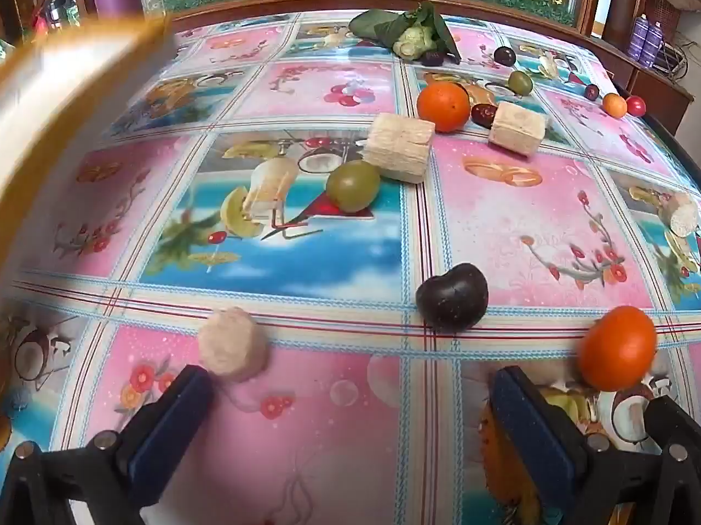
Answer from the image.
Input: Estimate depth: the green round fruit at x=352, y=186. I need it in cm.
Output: Approx. 14.9 centimetres
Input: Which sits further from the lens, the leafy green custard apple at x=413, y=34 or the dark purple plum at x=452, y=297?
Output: The leafy green custard apple
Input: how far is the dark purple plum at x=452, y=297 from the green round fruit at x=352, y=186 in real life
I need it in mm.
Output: Approx. 68 millimetres
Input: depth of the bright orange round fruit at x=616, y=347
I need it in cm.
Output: Approx. 9.2 centimetres
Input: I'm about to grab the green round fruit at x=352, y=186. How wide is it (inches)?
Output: Approx. 1.0 inches
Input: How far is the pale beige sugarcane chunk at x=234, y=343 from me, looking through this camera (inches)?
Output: Approx. 4.1 inches
